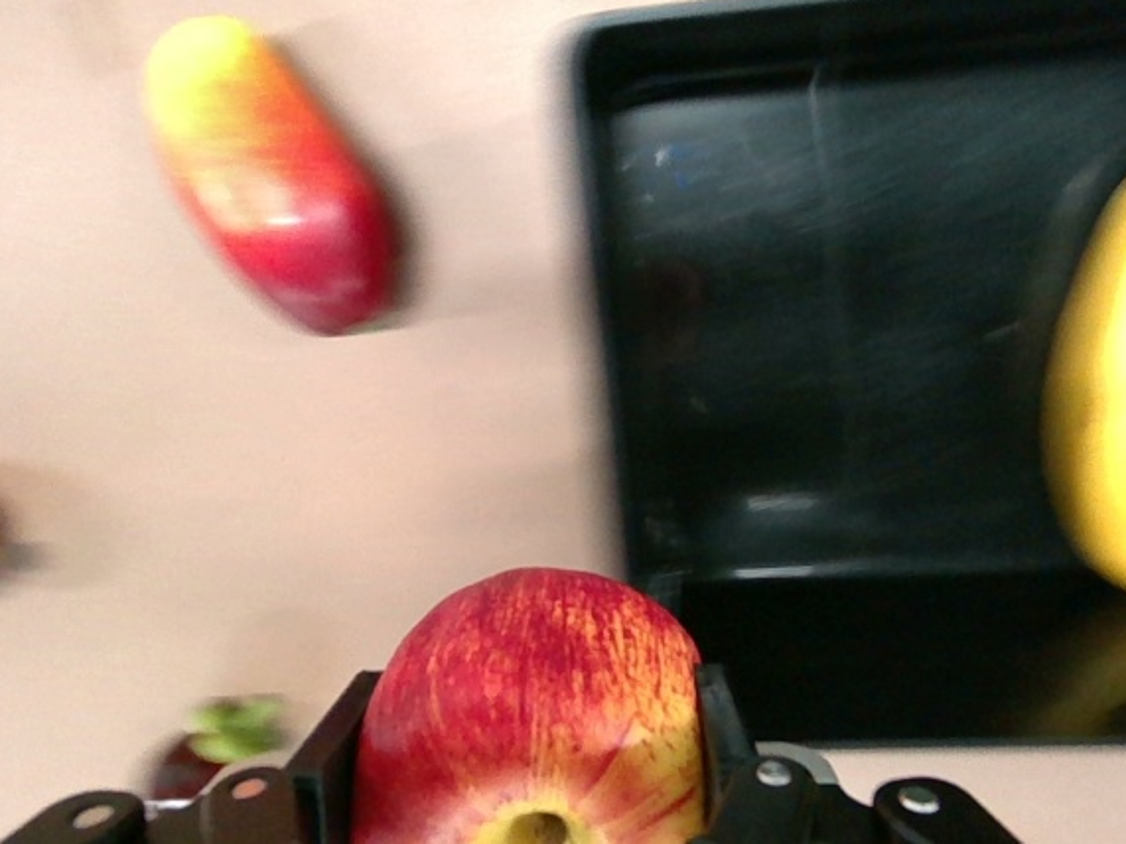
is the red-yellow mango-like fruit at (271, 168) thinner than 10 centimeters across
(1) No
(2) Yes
(2)
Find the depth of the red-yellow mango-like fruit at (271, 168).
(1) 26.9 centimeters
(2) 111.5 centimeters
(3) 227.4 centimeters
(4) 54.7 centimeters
(1)
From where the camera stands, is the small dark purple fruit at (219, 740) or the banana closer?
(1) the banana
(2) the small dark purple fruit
(1)
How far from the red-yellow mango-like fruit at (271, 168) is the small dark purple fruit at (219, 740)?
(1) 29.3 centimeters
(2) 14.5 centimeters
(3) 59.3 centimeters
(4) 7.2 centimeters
(1)
